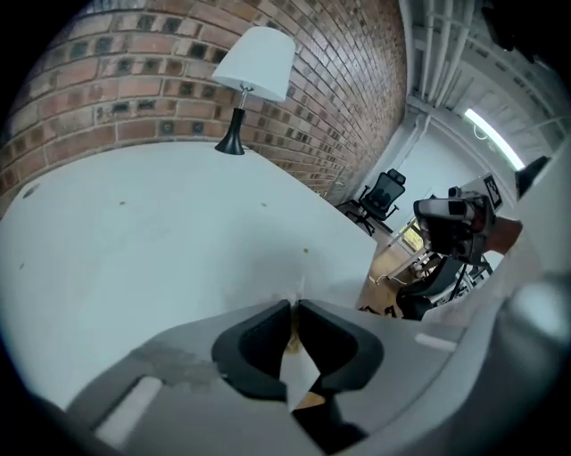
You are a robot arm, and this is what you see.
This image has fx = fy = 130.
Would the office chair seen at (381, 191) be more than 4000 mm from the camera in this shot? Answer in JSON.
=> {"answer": false}
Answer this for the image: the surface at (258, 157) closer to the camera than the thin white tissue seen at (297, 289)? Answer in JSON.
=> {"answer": false}
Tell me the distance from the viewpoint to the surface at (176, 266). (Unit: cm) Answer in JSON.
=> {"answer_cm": 10.2}
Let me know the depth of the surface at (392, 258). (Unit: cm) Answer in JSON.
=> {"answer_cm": 200.2}
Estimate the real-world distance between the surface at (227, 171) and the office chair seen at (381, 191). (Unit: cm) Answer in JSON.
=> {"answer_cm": 254.5}
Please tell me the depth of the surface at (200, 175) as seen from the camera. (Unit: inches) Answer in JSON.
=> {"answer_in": 8.7}
